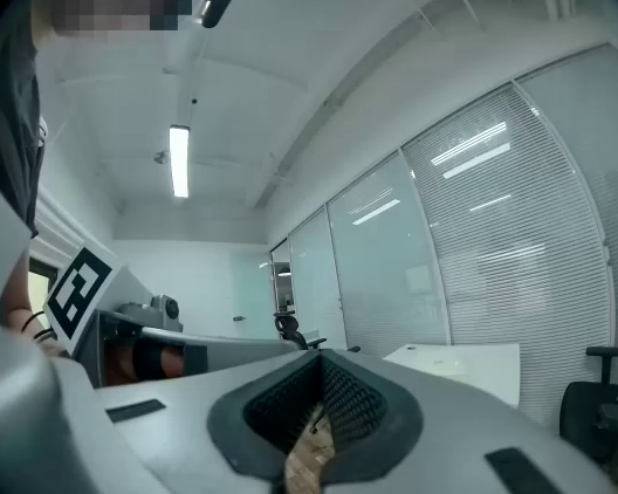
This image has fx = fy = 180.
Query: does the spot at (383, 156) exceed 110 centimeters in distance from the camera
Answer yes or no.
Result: Yes
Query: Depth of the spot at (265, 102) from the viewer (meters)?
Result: Somewhere near 1.836 meters.
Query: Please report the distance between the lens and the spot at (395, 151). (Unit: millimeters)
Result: 1356 millimeters from the camera.
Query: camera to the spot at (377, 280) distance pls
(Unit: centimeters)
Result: Looks like 146.2 centimeters.
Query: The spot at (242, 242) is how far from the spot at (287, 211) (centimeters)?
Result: They're about 117.3 centimeters apart.
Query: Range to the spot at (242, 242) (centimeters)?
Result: Around 345.9 centimeters.
